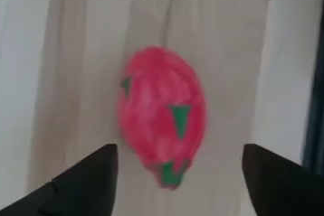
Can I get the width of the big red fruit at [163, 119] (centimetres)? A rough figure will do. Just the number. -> 4
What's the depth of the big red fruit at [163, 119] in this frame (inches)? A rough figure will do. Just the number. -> 6
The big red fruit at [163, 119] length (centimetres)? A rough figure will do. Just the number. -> 6
